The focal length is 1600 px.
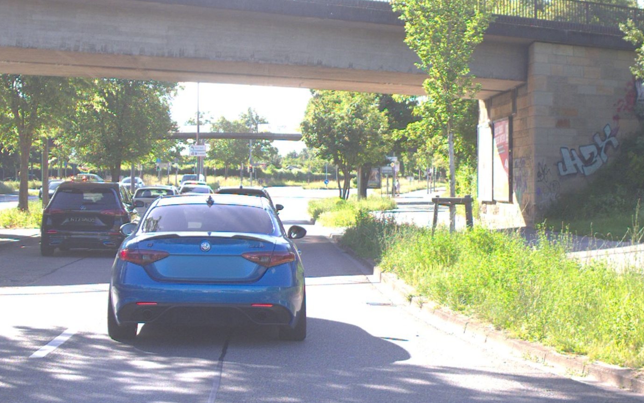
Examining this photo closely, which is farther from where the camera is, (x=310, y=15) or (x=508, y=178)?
(x=508, y=178)

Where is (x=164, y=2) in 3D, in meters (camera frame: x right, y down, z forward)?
(-3.68, -4.61, 37.21)

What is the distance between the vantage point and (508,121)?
5550 cm

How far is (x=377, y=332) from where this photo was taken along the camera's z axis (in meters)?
17.2

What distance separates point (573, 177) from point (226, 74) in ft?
35.9

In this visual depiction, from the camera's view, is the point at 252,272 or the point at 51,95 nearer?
the point at 252,272

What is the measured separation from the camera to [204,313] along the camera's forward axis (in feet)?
45.8

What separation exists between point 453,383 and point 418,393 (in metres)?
0.90

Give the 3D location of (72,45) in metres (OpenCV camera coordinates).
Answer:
(-5.76, -3.59, 36.84)

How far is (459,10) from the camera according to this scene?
2720 centimetres

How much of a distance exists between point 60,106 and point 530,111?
16.7 metres

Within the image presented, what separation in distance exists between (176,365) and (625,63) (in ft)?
126

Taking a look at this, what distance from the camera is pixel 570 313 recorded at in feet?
48.5

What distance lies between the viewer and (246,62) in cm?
4139

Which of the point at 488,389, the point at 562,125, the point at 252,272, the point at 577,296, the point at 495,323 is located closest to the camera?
the point at 488,389

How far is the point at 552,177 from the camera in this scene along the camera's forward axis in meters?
47.5

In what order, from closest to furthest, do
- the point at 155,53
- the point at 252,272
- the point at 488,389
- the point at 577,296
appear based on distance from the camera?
the point at 488,389 < the point at 252,272 < the point at 577,296 < the point at 155,53

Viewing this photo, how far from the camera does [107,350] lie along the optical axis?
14380 millimetres

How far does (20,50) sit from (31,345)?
23250 mm

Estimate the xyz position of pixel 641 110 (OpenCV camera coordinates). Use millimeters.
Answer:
(10069, -2833, 50627)

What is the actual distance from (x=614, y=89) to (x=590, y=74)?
4.17 feet

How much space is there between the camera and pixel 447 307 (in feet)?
63.5

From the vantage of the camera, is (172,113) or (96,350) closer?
(96,350)
